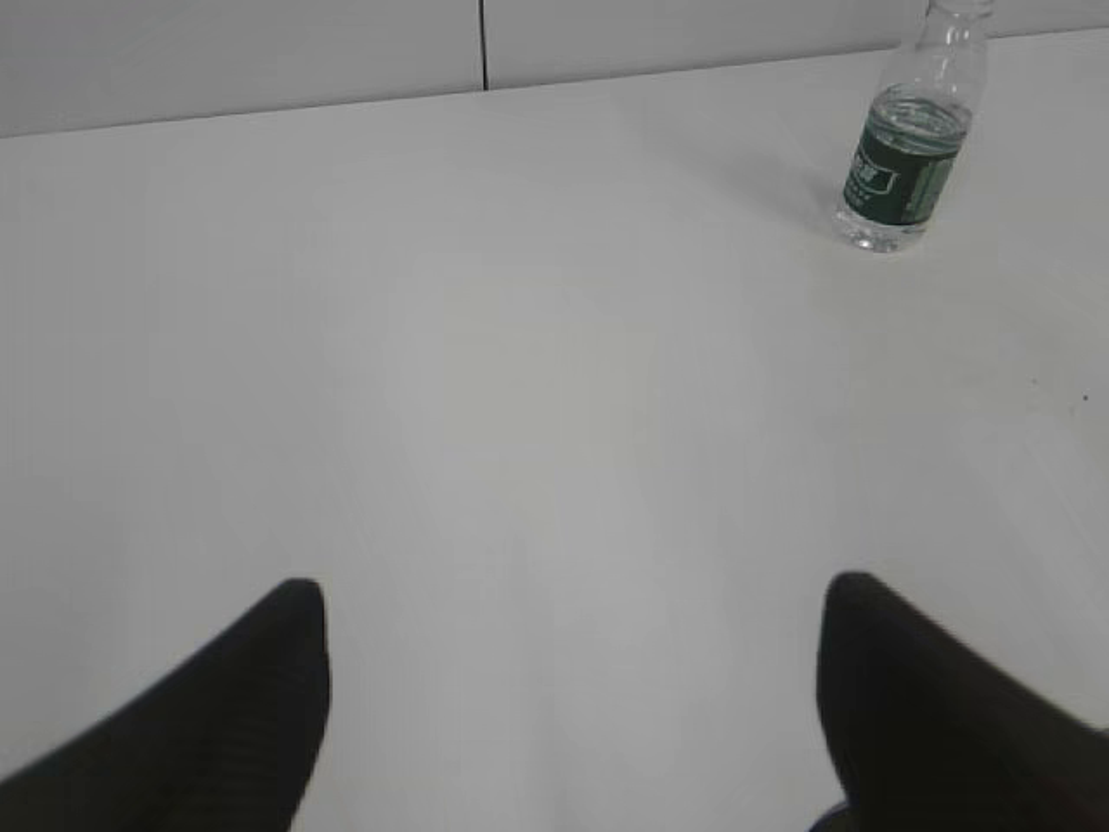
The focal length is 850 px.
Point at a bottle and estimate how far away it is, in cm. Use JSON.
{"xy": [933, 78], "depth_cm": 50.0}
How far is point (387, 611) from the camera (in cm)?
40.2
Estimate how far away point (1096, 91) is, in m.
0.722
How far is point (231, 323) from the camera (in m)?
0.536
